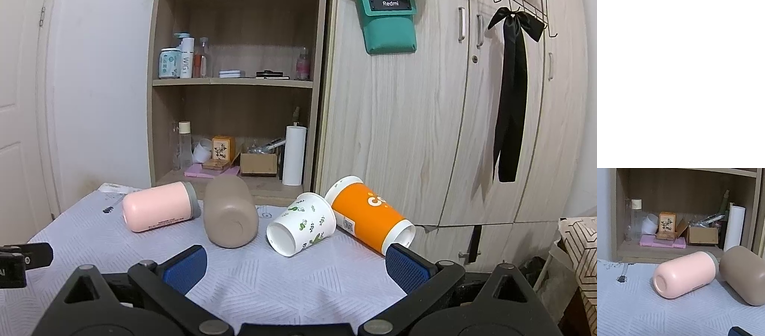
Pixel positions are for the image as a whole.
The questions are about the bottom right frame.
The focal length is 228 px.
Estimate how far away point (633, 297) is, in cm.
36.7
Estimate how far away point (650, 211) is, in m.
0.98
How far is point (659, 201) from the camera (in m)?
0.96
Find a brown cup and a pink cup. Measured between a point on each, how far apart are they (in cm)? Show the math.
Brown cup: at (749, 279), depth ≈ 33.9 cm
Pink cup: at (685, 278), depth ≈ 36.0 cm
Difference in the image plane ≈ 10.2 cm
Depth difference = 36.0 - 33.9 = 2.1 cm
Total distance = sqrt(difference in the image plane^2 + depth difference^2) = sqrt(10.2^2 + 2.1^2) = 10.4 cm
